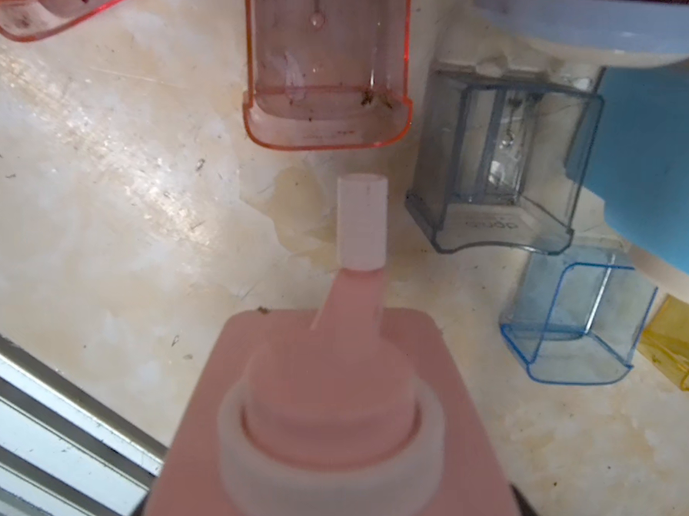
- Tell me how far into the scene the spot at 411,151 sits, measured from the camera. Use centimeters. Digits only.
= 21.3
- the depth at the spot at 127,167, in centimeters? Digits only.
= 19.3
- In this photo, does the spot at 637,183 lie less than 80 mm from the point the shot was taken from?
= no
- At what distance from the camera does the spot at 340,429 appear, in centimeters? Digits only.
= 7.4
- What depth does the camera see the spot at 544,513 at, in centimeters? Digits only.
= 34.6
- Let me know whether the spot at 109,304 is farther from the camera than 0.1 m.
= yes
